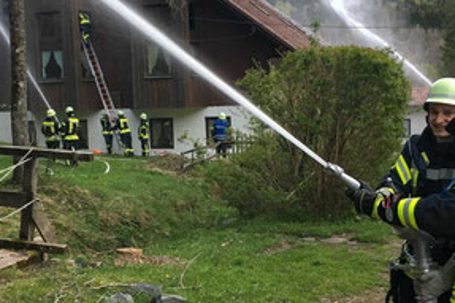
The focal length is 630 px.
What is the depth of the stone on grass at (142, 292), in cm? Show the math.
Edges: (128, 286), (160, 296)
Real size ≈ 30.8 cm
Size in the image = √((160 - 128)² + (296 - 286)²) = 34 px
Distance from the camera = focal length × real size / size in the image = 630 × 30.8 / 34 = 570.7 cm
